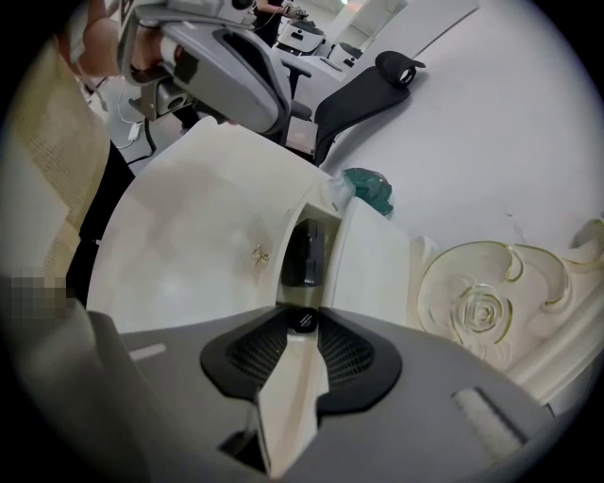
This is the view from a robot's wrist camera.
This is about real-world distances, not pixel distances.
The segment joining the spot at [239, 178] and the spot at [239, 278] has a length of 15.0 cm.
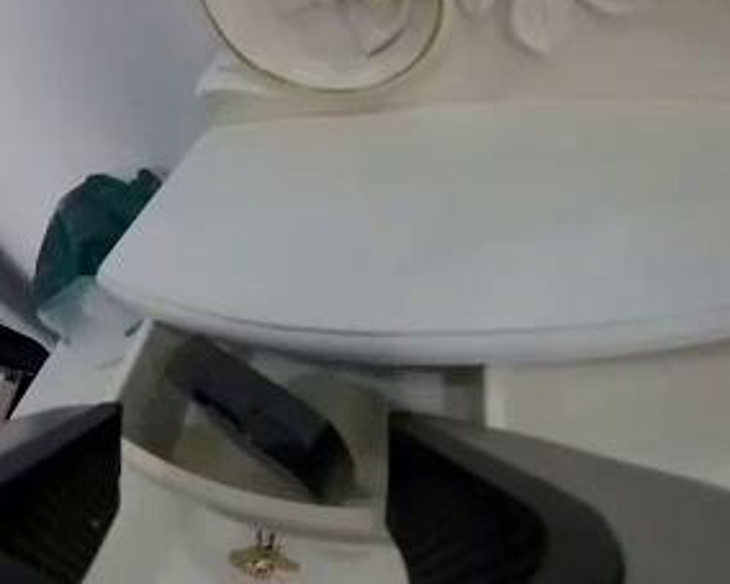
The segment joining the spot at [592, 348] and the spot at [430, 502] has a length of 6.6 cm.
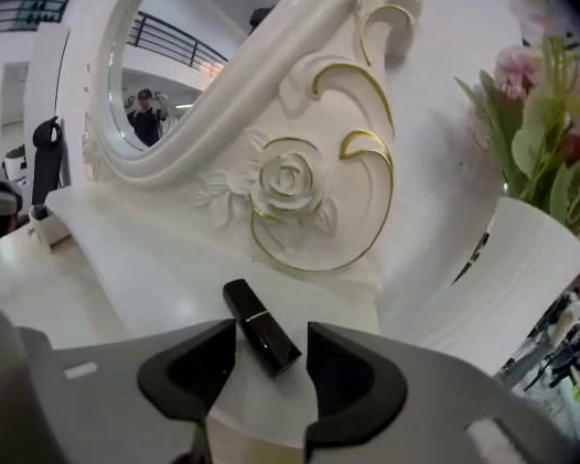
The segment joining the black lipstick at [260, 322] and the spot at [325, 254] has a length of 8.1 cm.
